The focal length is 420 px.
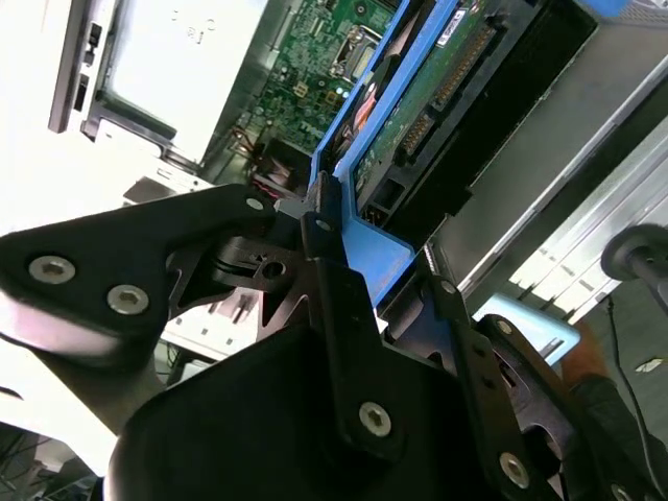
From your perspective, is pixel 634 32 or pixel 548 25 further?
pixel 634 32

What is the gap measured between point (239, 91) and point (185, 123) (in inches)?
2.37

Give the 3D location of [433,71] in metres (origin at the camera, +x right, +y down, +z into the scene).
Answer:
(0.033, -0.057, 0.132)

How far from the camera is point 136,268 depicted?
2.99 inches

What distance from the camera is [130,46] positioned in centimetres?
26.8

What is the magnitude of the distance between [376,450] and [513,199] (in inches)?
13.28

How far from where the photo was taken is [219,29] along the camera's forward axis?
10.31 inches

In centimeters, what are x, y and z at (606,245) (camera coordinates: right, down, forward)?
(34.7, -0.2, 51.8)

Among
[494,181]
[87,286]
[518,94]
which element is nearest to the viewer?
[87,286]

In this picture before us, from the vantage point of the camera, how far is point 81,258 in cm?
7.2

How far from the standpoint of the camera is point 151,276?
0.076m

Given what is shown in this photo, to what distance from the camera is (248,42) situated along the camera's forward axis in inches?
10.44

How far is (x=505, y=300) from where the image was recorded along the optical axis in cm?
52.7

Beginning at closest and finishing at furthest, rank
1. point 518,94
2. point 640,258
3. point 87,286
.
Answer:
point 87,286 < point 518,94 < point 640,258

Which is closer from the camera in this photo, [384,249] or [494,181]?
[384,249]

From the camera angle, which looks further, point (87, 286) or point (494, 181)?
point (494, 181)

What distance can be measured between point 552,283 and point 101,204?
23.25 inches

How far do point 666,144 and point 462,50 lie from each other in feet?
1.540

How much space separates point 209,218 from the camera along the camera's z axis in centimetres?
9.8

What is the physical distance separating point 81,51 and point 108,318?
0.884 feet

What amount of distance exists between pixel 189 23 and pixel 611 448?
0.969 feet

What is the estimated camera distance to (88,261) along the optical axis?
0.072 m

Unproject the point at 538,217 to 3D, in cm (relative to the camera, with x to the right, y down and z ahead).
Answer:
(15.5, -2.2, 31.0)
